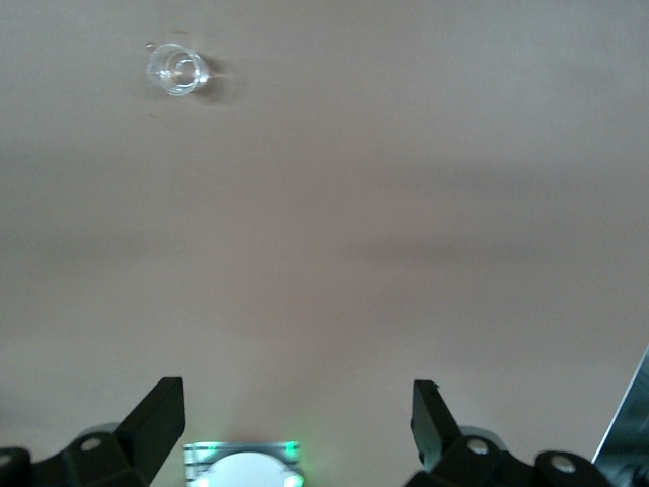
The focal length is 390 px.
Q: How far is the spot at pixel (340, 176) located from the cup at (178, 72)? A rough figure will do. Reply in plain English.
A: Approximately 225mm.
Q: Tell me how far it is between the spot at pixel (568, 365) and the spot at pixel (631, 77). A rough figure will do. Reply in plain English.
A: Roughly 451mm in a straight line.
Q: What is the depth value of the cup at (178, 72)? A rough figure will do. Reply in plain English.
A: The depth is 447mm.
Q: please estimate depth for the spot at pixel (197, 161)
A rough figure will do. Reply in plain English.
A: The spot at pixel (197, 161) sits about 487mm away.
